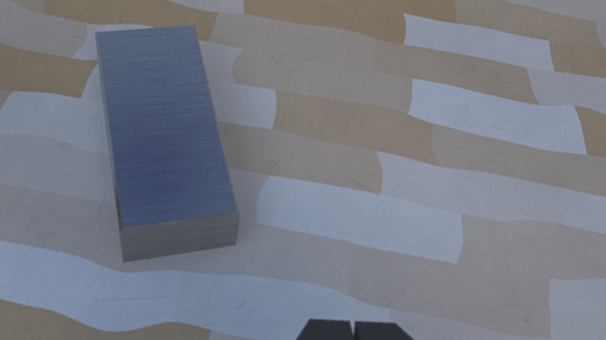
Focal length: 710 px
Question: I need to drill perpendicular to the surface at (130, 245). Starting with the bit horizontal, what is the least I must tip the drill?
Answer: 0 deg

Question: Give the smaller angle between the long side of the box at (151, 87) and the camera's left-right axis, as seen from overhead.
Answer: 75 deg

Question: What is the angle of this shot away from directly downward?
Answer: 36 deg

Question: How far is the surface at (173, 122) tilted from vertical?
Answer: 90 deg

